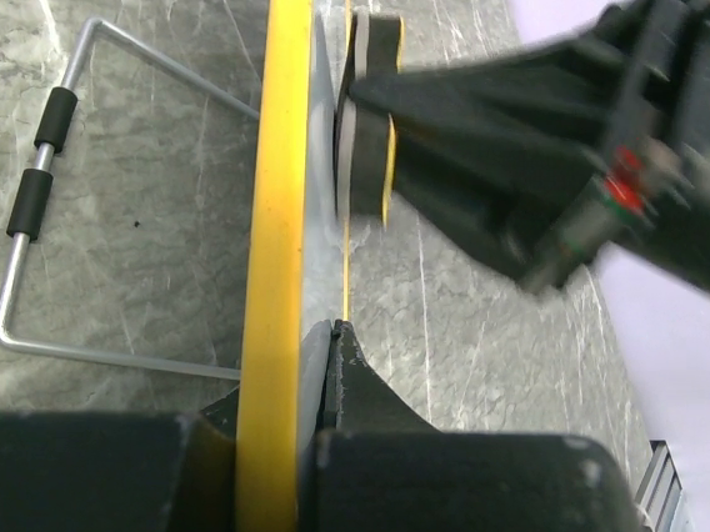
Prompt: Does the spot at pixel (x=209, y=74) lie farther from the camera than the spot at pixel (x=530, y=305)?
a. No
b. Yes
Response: a

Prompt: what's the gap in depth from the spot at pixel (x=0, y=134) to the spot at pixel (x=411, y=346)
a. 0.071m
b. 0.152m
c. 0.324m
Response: b

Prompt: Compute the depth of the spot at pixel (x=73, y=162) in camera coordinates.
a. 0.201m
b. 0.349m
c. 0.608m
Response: a

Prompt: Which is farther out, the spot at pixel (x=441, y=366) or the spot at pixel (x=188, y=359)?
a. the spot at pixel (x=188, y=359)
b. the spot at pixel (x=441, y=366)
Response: b

